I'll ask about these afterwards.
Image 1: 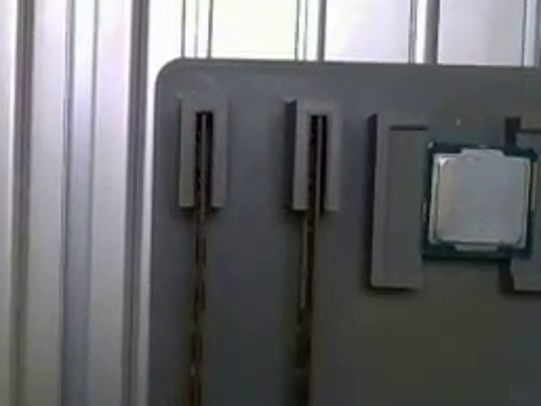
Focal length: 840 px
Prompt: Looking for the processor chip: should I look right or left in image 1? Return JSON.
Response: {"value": "right"}

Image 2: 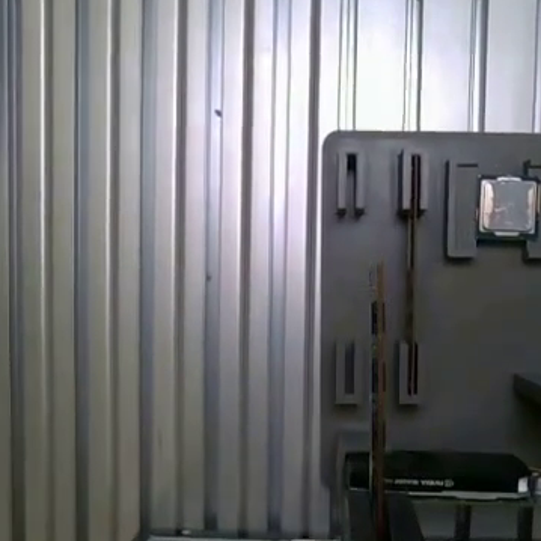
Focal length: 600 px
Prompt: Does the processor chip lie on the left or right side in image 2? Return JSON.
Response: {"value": "right"}

